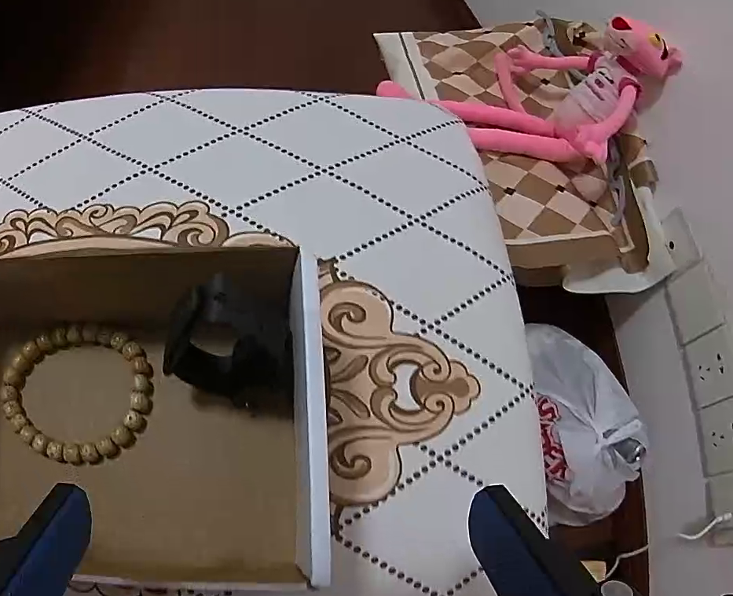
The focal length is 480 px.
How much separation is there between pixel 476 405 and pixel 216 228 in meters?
0.17

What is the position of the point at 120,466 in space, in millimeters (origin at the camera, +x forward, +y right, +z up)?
(189, -110, -75)

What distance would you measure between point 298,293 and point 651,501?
68.9cm

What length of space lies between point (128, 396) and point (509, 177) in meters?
0.58

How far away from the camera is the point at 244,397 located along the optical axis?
0.21 metres

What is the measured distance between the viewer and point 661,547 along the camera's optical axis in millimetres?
548

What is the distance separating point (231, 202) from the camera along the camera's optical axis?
0.879 feet

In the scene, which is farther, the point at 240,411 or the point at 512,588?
the point at 240,411

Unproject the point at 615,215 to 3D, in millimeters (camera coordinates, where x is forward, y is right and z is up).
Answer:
(657, 379, 132)

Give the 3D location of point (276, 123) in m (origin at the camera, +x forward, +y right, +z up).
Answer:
(0.303, -0.055, 0.116)

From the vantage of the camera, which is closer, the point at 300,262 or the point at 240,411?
the point at 300,262

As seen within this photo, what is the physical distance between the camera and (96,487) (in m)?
0.18

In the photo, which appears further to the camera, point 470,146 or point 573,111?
point 573,111

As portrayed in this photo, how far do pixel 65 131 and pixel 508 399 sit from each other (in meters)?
0.33

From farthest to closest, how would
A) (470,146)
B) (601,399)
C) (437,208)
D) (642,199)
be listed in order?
(642,199)
(601,399)
(470,146)
(437,208)

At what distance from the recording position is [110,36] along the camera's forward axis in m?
1.01

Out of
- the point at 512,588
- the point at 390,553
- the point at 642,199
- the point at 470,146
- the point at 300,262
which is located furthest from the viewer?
the point at 642,199

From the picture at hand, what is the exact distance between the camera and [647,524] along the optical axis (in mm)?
590

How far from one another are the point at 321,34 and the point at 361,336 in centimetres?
111.6

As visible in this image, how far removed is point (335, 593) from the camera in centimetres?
18.6

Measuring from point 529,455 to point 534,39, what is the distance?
774mm

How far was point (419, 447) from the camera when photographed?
22.4 cm

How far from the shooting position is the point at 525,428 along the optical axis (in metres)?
0.24
